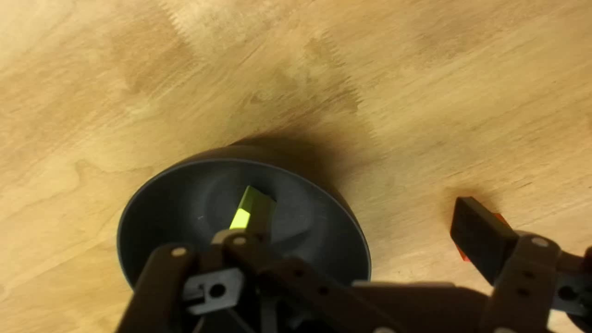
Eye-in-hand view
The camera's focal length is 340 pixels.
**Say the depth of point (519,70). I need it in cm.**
It's 22 centimetres away.

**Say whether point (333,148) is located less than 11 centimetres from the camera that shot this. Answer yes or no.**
No.

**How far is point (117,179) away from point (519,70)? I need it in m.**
Best guess: 0.31 metres.

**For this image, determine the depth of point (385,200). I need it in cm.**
Around 27 centimetres.

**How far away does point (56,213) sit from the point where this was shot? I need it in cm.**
About 30 centimetres from the camera.

